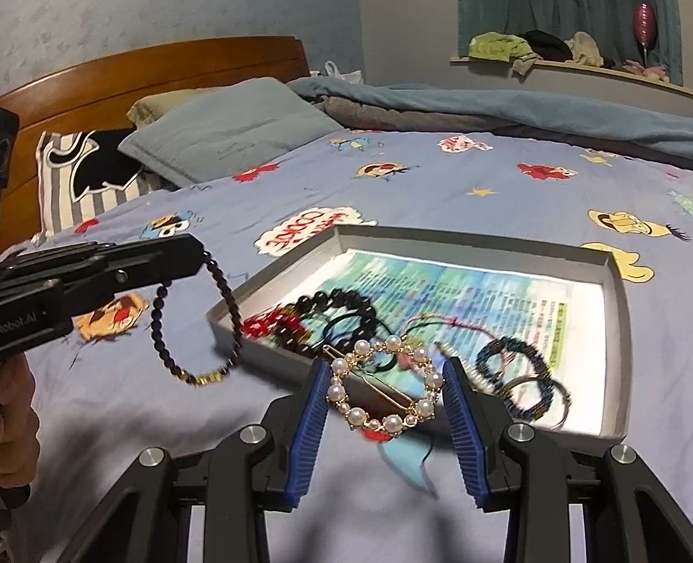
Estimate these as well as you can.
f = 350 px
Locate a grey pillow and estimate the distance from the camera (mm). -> column 229, row 128, 928 millimeters
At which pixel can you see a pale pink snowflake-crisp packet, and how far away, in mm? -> There isn't a pale pink snowflake-crisp packet in this view.
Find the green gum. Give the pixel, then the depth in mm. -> I'd need a view that shows the green gum, and this one doesn't.
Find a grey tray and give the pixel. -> column 616, row 309
